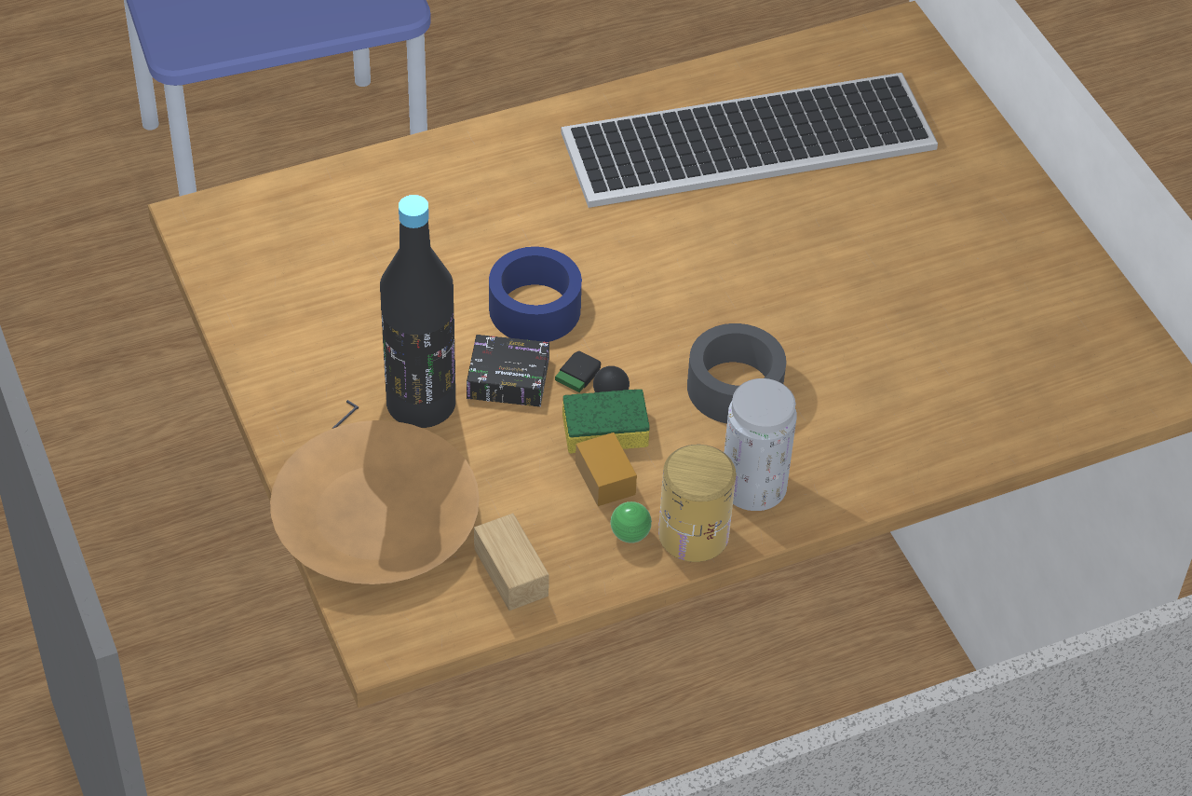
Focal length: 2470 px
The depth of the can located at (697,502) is 8.1 feet.
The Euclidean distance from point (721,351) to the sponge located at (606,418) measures 0.6 feet.
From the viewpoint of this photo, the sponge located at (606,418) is 8.7 feet away.
